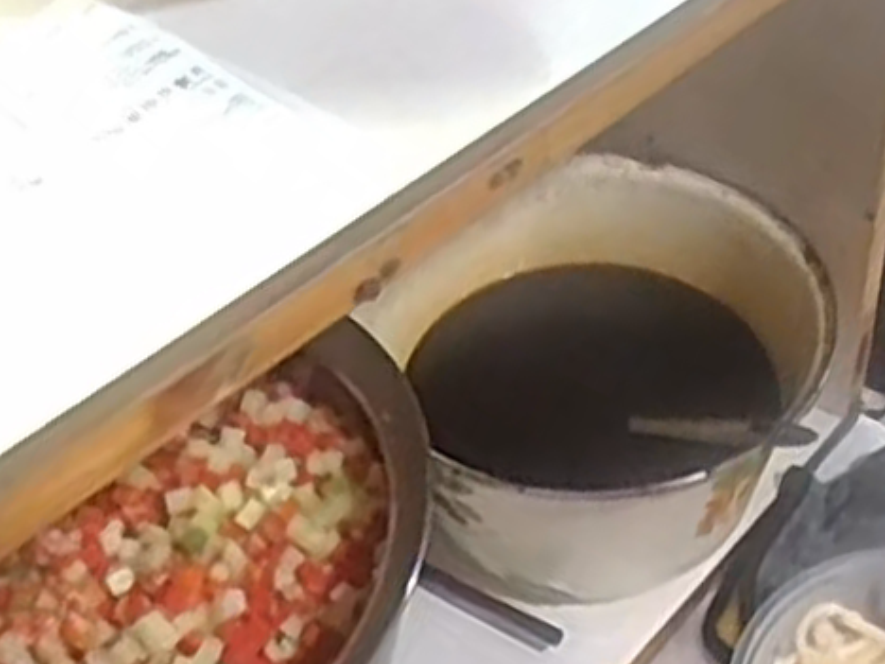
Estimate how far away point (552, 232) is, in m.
0.593
